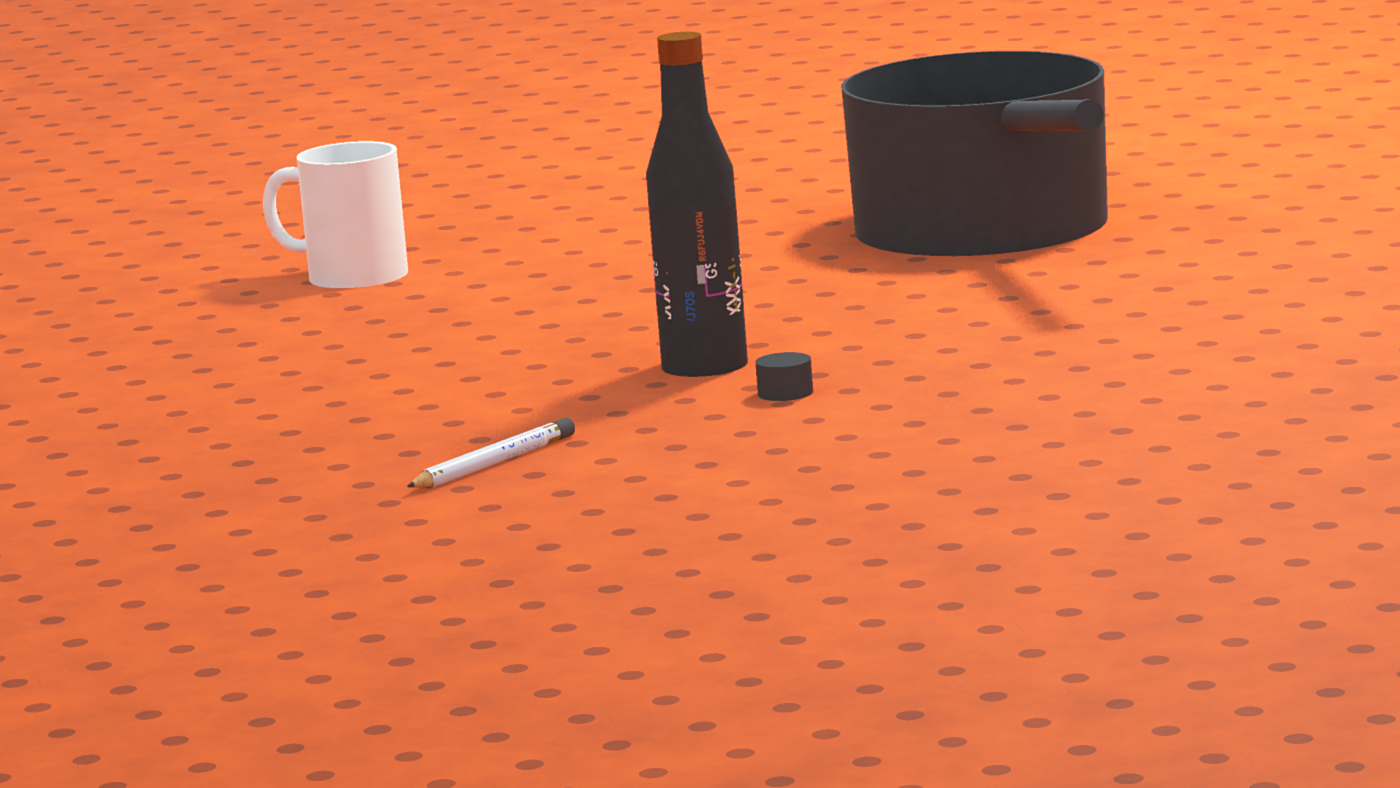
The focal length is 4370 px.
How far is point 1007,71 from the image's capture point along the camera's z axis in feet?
11.186

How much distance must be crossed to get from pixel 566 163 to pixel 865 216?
439 millimetres

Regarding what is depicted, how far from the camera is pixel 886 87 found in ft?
11.136

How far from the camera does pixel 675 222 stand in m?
2.961

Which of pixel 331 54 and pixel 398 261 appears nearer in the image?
pixel 398 261

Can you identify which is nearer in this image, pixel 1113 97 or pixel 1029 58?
pixel 1029 58

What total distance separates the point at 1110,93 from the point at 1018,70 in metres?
0.385

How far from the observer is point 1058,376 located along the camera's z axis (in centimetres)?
292.0

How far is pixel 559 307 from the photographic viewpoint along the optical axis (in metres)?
3.202

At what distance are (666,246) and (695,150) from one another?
2.73 inches

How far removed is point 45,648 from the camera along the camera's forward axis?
2.525 m

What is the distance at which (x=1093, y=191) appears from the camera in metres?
3.291

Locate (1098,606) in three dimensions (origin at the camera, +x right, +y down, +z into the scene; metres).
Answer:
(0.224, 0.119, 2.454)

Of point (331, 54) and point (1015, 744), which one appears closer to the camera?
point (1015, 744)

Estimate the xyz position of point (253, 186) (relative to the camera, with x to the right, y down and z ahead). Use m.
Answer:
(-0.376, -0.175, 3.677)

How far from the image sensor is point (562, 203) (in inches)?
138.89

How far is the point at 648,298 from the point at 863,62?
835 mm

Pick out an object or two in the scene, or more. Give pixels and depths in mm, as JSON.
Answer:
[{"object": "cylinder", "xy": [784, 376], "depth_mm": 2908}, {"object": "bottle", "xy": [693, 224], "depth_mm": 2959}]
